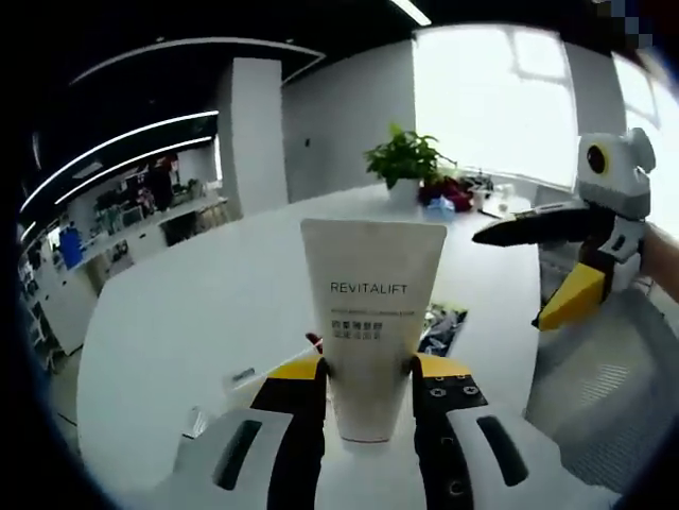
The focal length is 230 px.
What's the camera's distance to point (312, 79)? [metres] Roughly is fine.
2.36 m
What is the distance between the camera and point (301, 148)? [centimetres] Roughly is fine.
292 cm
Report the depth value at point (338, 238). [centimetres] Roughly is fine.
9 cm
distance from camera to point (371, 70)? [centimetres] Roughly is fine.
191 cm
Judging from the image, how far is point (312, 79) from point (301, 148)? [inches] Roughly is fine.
43 in
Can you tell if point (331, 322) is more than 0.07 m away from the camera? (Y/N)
Y
